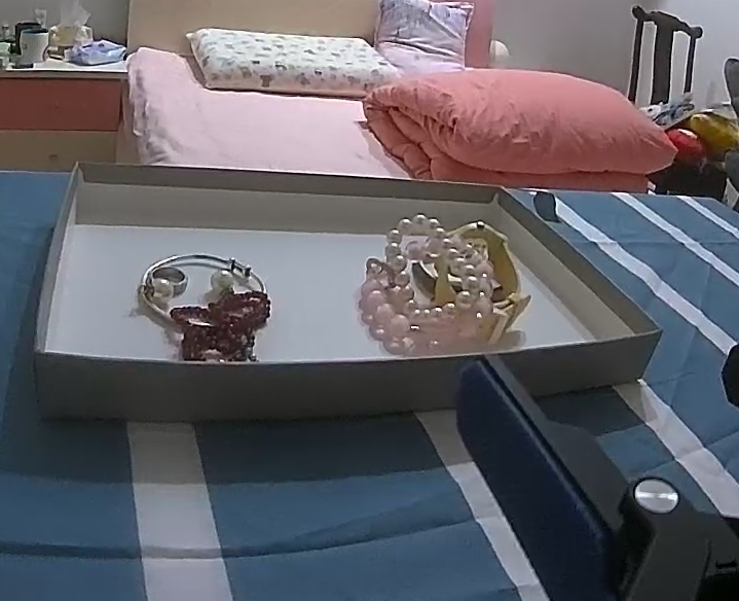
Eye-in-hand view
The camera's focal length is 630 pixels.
Of the point at (559,61) and the point at (253,285), nearest the camera position is the point at (253,285).
The range offset of the point at (515,46) beyond the point at (549,220) is 2.12 metres.
The Euclidean distance from the point at (559,61) to the point at (549,220) measures 2.60 metres.
Of the point at (578,33) and the point at (545,536), the more remote from the camera is the point at (578,33).
From where the picture was taken, the point at (182,54) is about 2.03 metres away.
The direct distance between the point at (515,46) and the point at (578,33) works out to 0.40 metres.
